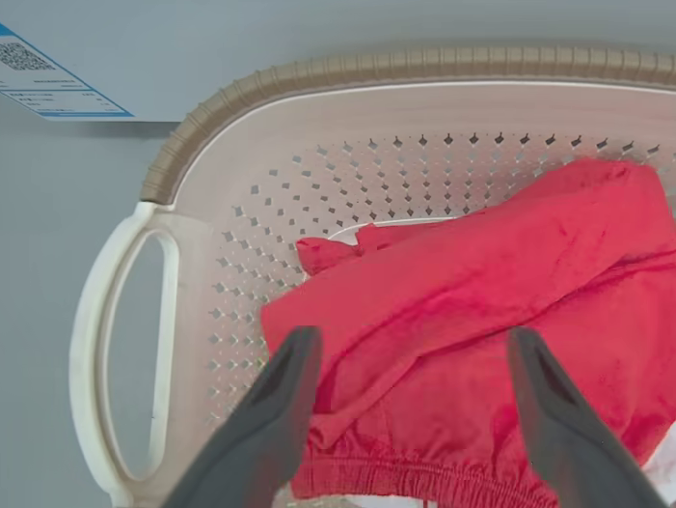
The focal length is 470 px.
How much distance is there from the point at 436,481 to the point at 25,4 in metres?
0.267

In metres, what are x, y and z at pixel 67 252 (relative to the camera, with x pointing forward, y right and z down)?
(0.364, -0.189, 0.001)

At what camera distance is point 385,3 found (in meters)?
0.210

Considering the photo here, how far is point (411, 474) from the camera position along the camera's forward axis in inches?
7.33

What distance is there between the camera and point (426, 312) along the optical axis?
0.196m

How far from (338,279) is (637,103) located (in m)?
0.146

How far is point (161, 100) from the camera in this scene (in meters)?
0.312

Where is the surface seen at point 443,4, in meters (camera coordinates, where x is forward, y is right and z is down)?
(0.208, 0.045, -0.108)

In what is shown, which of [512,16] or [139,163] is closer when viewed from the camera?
[512,16]

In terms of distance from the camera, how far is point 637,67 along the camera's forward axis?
6.63 inches

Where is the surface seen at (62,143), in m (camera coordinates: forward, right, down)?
(0.378, -0.196, -0.078)

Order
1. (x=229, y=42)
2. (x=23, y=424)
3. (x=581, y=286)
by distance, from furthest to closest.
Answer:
(x=23, y=424) → (x=229, y=42) → (x=581, y=286)

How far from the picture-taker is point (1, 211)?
0.379 meters

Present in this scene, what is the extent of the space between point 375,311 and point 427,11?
0.134 meters

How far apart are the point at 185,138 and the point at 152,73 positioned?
10.3 cm

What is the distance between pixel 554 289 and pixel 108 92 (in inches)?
10.78

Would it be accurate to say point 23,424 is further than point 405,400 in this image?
Yes

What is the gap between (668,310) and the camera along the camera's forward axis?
0.576 feet

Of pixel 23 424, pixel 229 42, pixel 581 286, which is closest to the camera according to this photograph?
pixel 581 286

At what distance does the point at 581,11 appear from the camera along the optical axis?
0.658ft

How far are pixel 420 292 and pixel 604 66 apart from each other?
0.114m

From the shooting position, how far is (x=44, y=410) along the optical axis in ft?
1.142

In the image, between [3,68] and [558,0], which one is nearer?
[558,0]
